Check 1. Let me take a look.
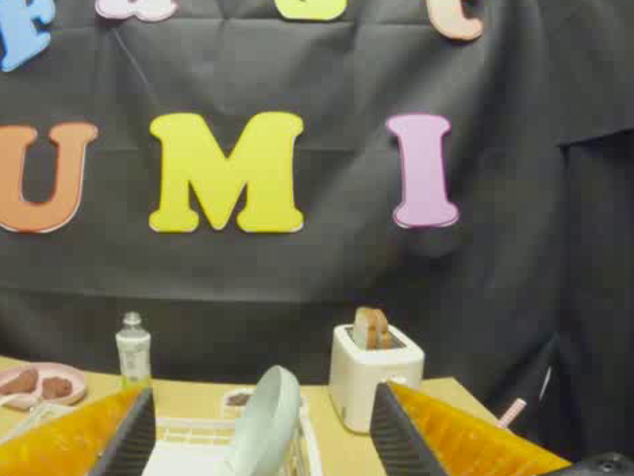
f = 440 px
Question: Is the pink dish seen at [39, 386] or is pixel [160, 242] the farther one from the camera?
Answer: Pixel [160, 242].

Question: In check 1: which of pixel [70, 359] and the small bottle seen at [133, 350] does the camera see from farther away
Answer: Pixel [70, 359].

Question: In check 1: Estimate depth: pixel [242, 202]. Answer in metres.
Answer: 0.974 m.

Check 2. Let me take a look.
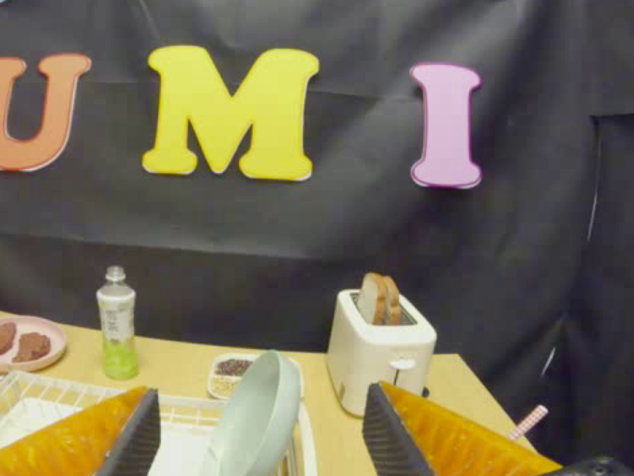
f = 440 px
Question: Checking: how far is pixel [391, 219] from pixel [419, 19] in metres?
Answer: 0.523 m.

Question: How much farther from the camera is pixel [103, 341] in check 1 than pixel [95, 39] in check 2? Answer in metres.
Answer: 0.157 m.

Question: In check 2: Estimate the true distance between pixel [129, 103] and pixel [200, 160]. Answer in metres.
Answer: 0.211 m.

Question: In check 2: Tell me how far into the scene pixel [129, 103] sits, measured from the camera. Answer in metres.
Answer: 0.806 m.

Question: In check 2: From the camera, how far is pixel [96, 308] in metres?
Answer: 0.873 m.

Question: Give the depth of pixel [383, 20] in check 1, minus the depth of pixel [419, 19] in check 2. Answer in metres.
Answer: 0.163 m.

